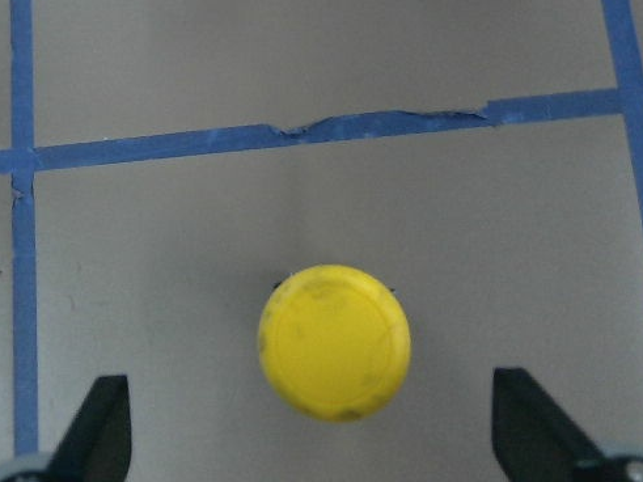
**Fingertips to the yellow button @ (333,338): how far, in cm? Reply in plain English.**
The distance separating the yellow button @ (333,338) from the fingertips is 2.0 centimetres.

